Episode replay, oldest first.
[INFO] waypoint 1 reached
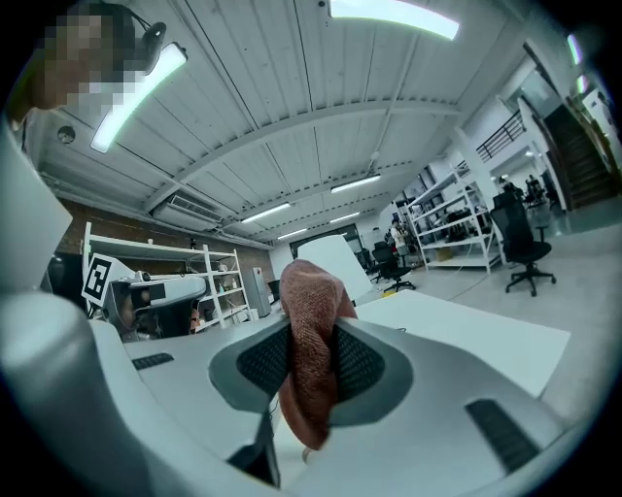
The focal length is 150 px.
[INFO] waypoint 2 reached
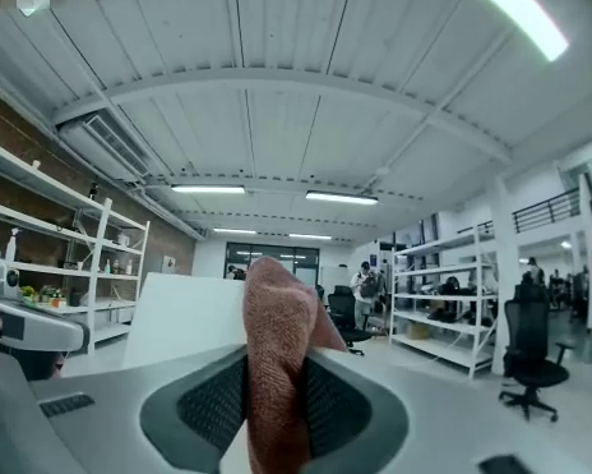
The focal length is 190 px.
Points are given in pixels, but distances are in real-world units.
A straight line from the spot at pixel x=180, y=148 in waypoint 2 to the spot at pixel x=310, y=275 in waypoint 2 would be 13.3 feet long.
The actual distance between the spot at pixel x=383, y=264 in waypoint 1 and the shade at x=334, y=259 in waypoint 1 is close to 9.4 feet.
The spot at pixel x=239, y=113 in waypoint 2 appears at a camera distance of 6.3 feet.
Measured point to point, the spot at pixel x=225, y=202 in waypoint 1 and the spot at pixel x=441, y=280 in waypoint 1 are 15.9 feet apart.
